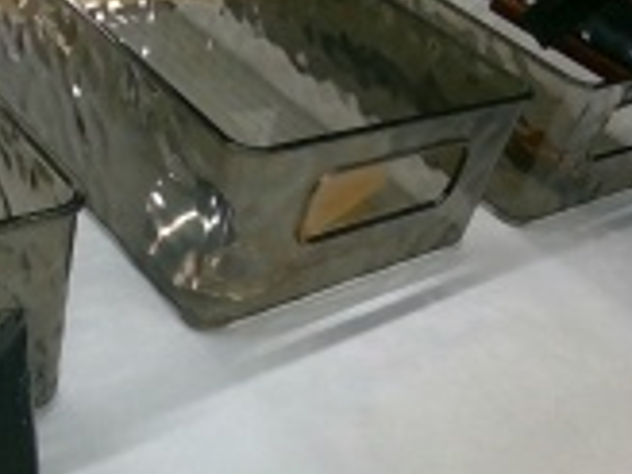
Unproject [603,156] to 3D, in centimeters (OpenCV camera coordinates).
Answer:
(13.9, -3.9, 41.8)

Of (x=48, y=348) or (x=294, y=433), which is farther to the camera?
(x=294, y=433)

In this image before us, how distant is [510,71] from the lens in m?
0.349

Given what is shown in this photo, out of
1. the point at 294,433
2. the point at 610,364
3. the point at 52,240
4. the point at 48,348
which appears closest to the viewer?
the point at 52,240

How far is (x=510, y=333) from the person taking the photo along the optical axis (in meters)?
0.339

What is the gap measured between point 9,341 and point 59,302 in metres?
0.144

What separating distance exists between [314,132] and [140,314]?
0.169 metres

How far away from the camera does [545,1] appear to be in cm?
43.7

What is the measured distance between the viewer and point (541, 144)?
0.387m

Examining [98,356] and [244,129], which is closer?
[98,356]

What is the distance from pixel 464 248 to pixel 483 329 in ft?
0.177

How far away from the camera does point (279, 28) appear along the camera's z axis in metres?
0.455

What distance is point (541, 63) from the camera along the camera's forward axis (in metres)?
0.378

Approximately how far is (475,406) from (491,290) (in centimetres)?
7.4

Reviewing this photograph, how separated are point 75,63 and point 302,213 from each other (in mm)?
105

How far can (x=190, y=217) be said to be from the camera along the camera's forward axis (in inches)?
10.87

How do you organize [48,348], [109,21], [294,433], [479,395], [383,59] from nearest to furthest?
[48,348] < [294,433] < [479,395] < [383,59] < [109,21]

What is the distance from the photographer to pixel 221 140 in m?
0.253

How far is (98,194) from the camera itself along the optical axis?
32.1cm

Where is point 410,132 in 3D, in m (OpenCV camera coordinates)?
(0.032, -0.035, 0.295)

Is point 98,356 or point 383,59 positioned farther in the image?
point 383,59

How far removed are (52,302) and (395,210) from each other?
0.527 feet

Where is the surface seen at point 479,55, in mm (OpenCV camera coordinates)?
(68, -75, 359)
